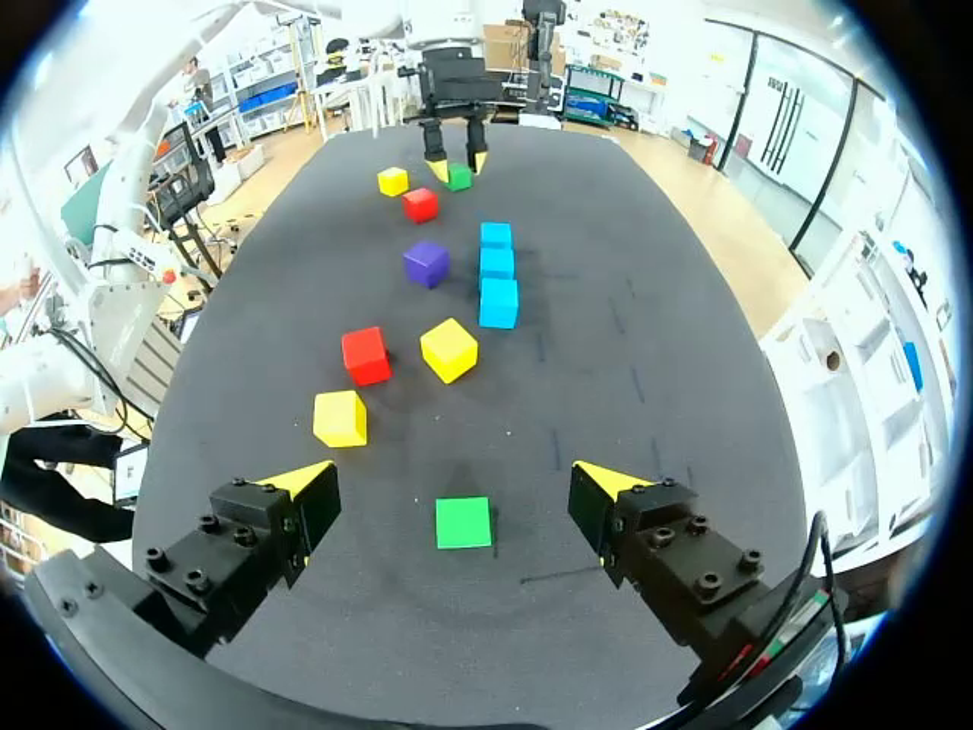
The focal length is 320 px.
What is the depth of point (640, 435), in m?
0.221
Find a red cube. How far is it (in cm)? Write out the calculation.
Location: (362, 349)
Edges: (358, 330), (372, 384)
Size in the image = sqrt((372 - 358)**2 + (384 - 330)**2) = 56 px
Physical size ~ 4.3 cm
Distance = focal length * physical size / size in the image = 320 * 4.3 / 56 = 24.6 cm
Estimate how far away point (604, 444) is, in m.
0.218
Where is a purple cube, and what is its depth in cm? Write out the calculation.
Location: (427, 259)
Edges: (403, 254), (447, 272)
Size in the image = sqrt((447 - 403)**2 + (272 - 254)**2) = 48 px
Physical size ~ 4.4 cm
Distance = focal length * physical size / size in the image = 320 * 4.4 / 48 = 29.3 cm
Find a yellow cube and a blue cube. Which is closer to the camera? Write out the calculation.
Yellow cube: pixel (447, 345), depth ~ 22.9 cm
Blue cube: pixel (497, 292), depth ~ 25.8 cm
Depths: 22.9 < 25.8
Closer: yellow cube
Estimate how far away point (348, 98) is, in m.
1.973
